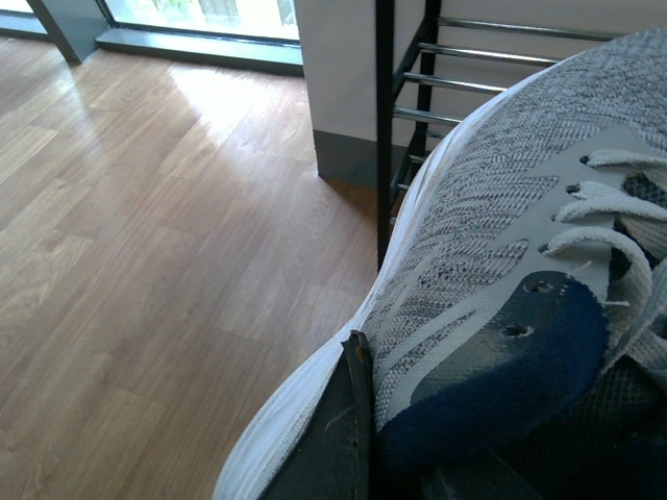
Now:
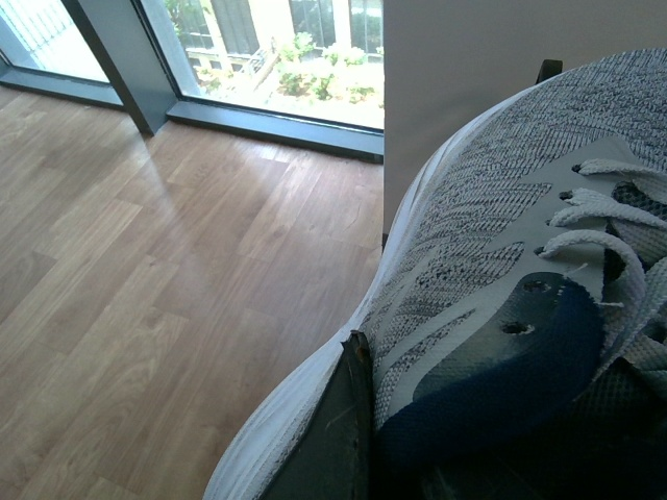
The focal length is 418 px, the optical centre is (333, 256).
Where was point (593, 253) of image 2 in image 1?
on the gripper
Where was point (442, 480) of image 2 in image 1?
on the gripper
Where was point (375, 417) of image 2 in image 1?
on the gripper
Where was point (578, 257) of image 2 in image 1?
on the gripper
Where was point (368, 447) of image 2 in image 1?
on the gripper
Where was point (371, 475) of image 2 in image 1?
on the gripper
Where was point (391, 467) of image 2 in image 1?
on the gripper
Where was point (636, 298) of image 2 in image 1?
on the gripper
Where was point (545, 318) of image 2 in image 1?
on the gripper
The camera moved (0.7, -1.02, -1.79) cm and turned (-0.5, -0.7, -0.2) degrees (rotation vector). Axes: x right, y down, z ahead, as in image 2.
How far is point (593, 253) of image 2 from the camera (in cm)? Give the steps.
In image 1: it moves with the camera, so can't triangulate
Depth by eye ≈ 7.8 cm
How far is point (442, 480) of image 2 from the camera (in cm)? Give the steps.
In image 1: it moves with the camera, so can't triangulate
Depth by eye ≈ 6.0 cm
